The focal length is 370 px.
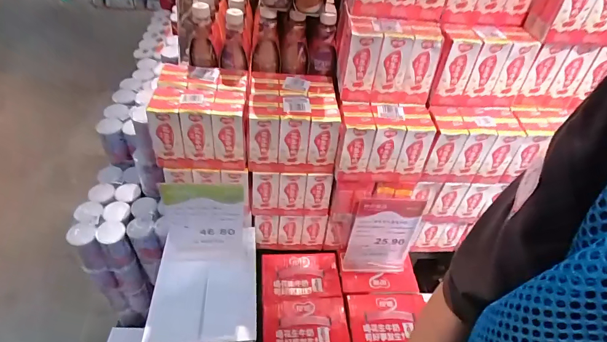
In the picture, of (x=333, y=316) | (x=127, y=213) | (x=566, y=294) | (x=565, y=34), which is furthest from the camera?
(x=127, y=213)

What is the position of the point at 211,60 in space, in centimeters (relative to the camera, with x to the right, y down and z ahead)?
(-18.7, -22.3, 74.9)

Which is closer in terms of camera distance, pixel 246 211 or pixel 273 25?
pixel 273 25

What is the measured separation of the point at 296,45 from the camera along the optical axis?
28.87 inches

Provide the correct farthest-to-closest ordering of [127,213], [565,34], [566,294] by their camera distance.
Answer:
1. [127,213]
2. [565,34]
3. [566,294]

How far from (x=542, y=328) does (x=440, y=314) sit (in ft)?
0.62

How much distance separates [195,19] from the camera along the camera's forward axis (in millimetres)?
698

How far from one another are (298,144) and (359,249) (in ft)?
1.03

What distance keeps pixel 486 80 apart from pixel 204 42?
1.769ft

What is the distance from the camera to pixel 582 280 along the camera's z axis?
0.21 metres

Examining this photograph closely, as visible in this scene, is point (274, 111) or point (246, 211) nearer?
point (274, 111)

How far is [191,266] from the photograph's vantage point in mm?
751

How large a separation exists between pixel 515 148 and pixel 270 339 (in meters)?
0.61

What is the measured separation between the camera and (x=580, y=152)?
23.9 centimetres

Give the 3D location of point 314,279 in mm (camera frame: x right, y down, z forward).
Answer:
(27, 253, 866)

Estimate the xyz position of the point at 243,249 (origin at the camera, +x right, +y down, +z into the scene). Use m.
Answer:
(-0.130, 0.170, 0.804)

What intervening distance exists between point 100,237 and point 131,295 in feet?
0.91

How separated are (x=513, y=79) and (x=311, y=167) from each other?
0.42m

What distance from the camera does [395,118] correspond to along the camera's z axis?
0.69m

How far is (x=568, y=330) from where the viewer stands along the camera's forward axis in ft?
0.72

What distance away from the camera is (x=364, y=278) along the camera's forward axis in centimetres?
90.1

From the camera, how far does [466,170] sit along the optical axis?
73.7 cm

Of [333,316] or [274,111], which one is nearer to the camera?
[274,111]
